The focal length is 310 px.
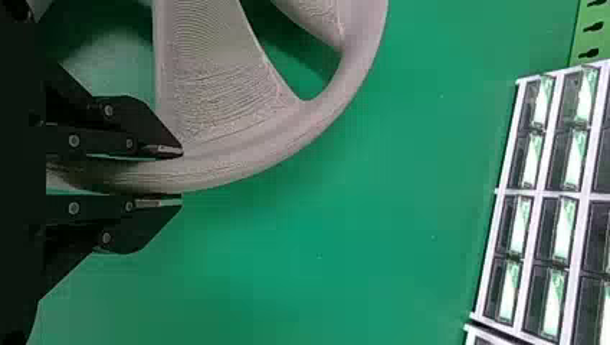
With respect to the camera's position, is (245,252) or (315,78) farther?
(315,78)

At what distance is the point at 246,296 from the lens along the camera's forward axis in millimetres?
230

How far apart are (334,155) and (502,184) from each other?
0.264 m

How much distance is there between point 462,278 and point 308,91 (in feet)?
0.964

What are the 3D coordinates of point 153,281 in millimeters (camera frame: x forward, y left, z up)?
(199, 99, -68)

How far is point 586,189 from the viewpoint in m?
0.326

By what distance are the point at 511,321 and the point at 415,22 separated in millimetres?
345

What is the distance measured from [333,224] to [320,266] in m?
0.037

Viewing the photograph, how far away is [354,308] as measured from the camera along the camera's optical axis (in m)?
0.285

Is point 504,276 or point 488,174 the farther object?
point 488,174

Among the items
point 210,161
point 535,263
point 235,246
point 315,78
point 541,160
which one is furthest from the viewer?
point 541,160

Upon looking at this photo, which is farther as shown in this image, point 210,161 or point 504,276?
point 504,276

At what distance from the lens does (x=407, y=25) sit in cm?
32.4

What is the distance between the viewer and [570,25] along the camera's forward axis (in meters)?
0.519

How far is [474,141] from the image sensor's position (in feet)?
1.256

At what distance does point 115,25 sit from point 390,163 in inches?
9.78

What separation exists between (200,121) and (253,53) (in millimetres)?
47

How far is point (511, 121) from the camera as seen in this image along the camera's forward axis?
420mm

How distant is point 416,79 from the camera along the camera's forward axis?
0.329 metres

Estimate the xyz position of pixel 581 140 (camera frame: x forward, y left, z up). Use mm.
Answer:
(342, -306, 40)

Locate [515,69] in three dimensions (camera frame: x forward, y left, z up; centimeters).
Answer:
(43.0, -29.2, 14.8)

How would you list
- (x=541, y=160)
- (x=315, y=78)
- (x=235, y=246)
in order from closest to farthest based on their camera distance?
1. (x=235, y=246)
2. (x=315, y=78)
3. (x=541, y=160)

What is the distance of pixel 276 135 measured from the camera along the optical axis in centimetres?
15.4
